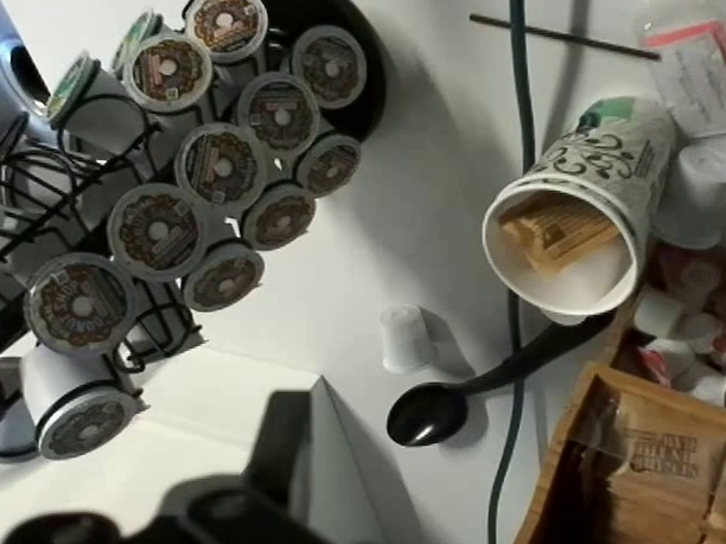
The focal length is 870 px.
> How much distance separates the camera from point column 459, row 55?
about 56.7 cm
> How much extra depth does point column 489, row 467 have over point column 199, row 274?
about 37.3 cm
> Estimate the camera's range to point column 450, row 238.
about 67.6 cm
